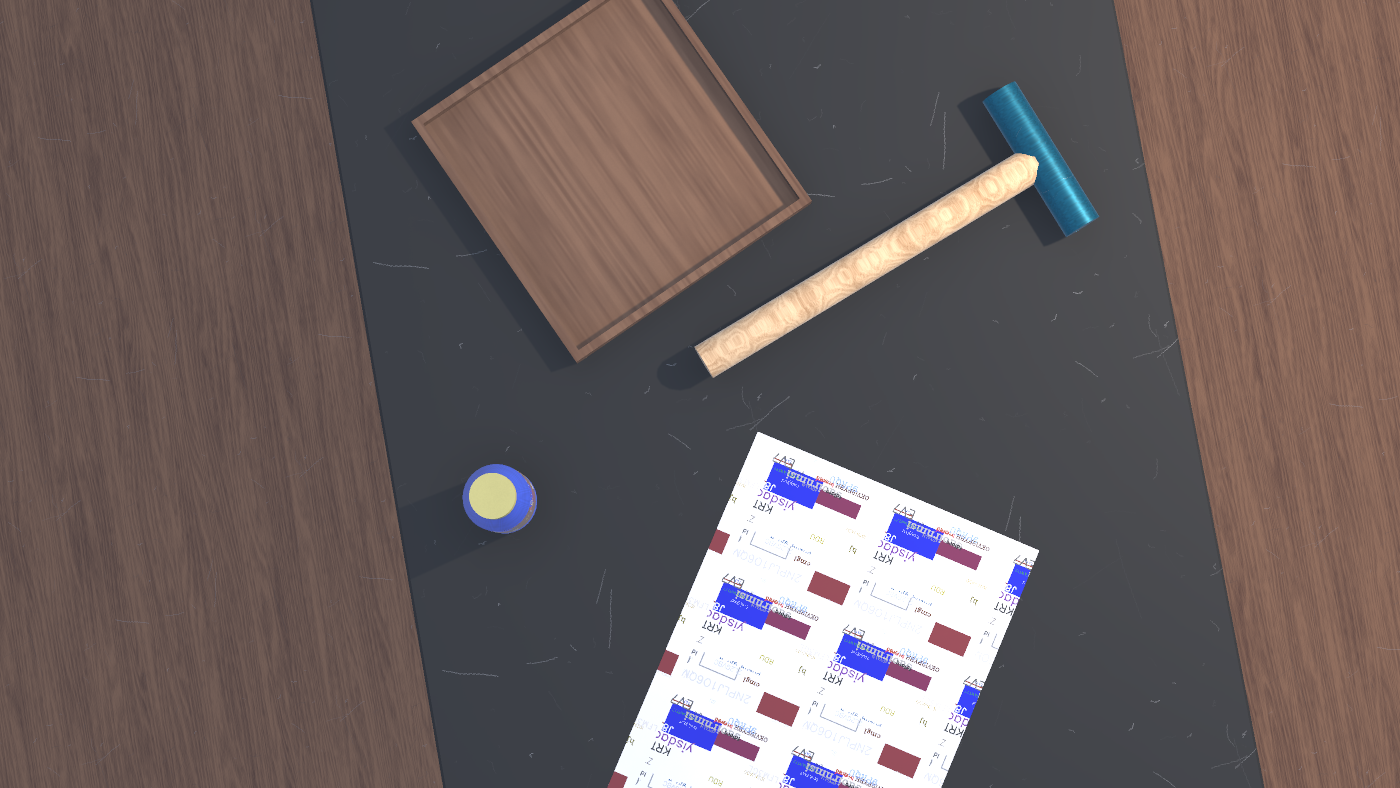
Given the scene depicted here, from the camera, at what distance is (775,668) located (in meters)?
1.823

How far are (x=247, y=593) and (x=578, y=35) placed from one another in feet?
2.752

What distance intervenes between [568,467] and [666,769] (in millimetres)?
217

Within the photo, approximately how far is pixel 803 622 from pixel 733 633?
0.049 meters

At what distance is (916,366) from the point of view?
6.030 ft

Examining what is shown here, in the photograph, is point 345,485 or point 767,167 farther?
point 345,485

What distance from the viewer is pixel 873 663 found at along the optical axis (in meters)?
1.823

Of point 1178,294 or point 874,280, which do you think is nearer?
point 874,280

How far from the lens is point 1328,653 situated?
247.7 cm

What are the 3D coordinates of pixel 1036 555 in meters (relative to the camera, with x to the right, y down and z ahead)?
(0.231, 0.111, 1.828)

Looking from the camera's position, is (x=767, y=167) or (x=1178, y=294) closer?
(x=767, y=167)

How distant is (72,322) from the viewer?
2503mm

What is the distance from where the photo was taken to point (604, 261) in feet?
6.039

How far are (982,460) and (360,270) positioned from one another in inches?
17.71

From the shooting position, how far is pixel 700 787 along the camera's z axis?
5.962 ft

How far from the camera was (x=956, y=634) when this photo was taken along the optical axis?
182.4cm

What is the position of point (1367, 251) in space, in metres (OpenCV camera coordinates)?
(0.629, -0.134, 2.504)
